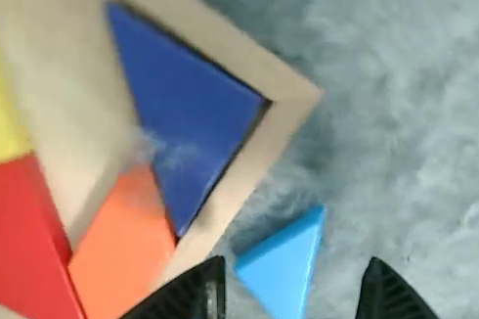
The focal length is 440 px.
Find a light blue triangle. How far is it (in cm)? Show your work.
Pixel: (284, 261)
Edges: (236, 258), (312, 274)
Size in the image = √((312 − 236)² + (274 − 258)²) = 78 px
Real size ≈ 2.5 cm
Depth = focal length × real size ÷ size in the image = 440 × 2.5 ÷ 78 = 14.1 cm
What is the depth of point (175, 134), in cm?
12.4
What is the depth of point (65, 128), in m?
0.130
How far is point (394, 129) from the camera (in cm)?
13.2
